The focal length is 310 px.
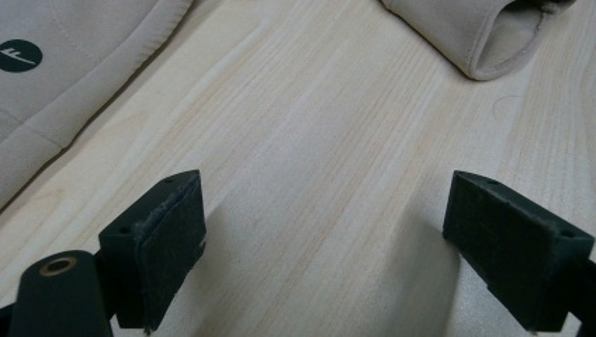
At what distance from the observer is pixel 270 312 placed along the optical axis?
0.094 m

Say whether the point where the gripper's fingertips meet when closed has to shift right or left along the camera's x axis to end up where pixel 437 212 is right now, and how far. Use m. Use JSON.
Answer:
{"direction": "right", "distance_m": 0.040}

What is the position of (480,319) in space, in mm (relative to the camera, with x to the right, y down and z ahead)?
(56, 46, 93)

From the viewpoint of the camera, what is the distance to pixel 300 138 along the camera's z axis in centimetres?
12.3

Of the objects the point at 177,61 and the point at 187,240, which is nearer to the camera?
the point at 187,240

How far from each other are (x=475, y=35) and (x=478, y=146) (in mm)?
47

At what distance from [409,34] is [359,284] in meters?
0.122

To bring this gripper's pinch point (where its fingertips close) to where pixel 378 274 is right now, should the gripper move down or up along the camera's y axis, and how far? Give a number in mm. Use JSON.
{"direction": "down", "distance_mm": 27}

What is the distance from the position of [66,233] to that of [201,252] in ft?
0.161

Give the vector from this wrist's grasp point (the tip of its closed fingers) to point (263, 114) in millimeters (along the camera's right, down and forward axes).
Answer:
(-24, -30, 15)

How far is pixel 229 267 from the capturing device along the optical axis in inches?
3.94

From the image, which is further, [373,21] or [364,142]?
[373,21]

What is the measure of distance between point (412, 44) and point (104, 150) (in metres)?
0.145

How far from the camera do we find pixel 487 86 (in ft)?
0.445

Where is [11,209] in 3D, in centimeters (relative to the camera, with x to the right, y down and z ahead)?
(-10.3, 1.5, 10.9)

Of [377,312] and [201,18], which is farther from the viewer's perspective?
[201,18]

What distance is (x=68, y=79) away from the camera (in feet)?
0.404

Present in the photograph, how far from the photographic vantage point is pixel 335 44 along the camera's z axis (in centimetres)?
14.8

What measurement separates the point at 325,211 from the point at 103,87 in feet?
0.351

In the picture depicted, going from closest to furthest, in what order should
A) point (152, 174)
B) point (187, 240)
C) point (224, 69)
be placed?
1. point (187, 240)
2. point (152, 174)
3. point (224, 69)

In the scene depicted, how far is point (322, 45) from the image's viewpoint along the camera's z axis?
14.7 centimetres

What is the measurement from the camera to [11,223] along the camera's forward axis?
0.348 feet

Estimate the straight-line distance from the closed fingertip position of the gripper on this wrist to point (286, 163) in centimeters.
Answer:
1.8

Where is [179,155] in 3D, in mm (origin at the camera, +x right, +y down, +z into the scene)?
(-46, -5, 119)

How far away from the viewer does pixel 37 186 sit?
11.3cm

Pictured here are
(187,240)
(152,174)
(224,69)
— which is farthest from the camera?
(224,69)

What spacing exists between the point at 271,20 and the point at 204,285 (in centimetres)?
12.9
